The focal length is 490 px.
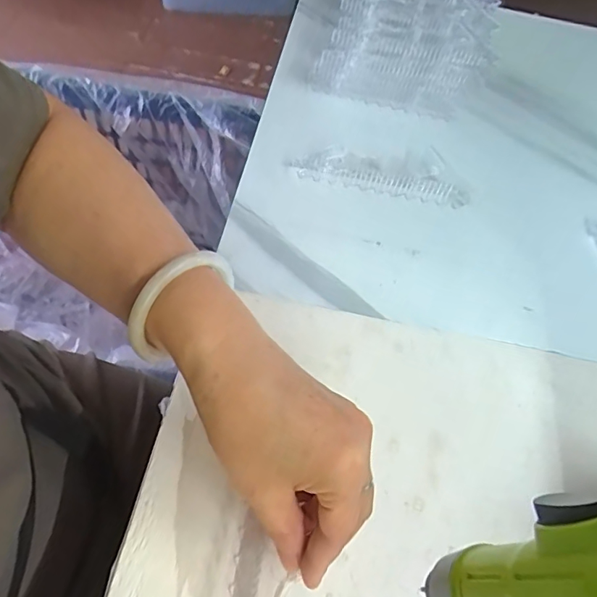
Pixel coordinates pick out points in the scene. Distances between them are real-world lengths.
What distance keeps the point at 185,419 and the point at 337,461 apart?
0.14 metres

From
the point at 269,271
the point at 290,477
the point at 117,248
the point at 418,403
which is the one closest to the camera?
the point at 290,477

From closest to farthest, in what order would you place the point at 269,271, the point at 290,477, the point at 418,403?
the point at 290,477 < the point at 418,403 < the point at 269,271

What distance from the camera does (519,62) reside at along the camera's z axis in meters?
0.58

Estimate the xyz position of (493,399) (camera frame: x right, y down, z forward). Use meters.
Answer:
(0.144, 0.075, 0.365)

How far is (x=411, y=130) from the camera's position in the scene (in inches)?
20.32

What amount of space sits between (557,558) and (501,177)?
0.41m

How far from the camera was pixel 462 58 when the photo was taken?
483 millimetres

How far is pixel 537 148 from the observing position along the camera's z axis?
1.708 feet

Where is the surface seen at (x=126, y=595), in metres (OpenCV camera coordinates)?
(-0.096, 0.166, 0.276)

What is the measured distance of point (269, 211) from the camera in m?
0.44

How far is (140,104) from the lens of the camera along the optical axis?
99.6cm

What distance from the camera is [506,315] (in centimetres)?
40.2

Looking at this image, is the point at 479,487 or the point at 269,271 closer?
the point at 479,487

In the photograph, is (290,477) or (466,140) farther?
(466,140)

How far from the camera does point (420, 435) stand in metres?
0.34

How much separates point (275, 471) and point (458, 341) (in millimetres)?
211

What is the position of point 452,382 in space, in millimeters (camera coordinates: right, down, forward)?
(116, 63, 370)

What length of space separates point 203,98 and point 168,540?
2.982ft

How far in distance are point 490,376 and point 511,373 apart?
0.02 metres

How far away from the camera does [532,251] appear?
442 mm

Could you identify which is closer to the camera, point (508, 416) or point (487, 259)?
point (508, 416)

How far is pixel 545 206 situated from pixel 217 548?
0.41m
